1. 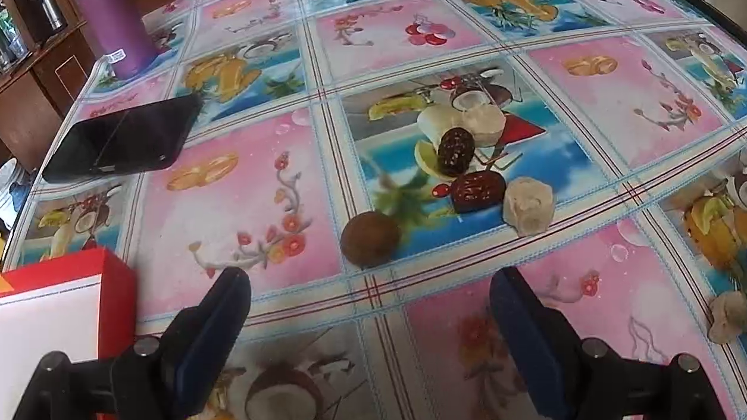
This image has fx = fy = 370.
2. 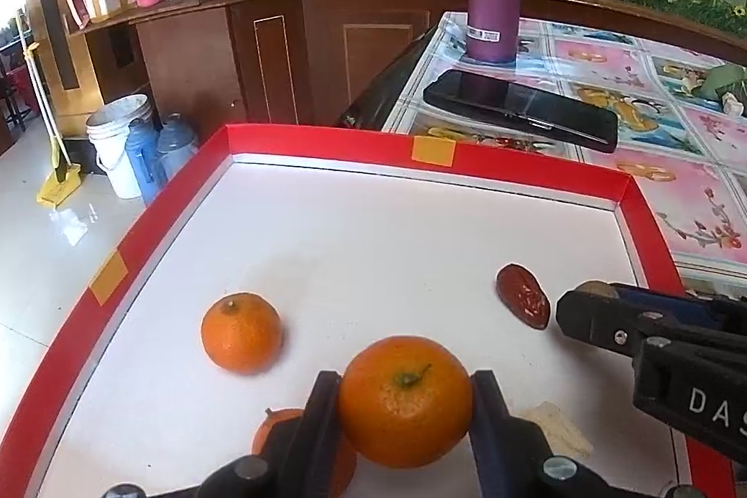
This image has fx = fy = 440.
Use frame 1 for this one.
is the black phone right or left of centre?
left
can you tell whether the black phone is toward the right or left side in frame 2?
right
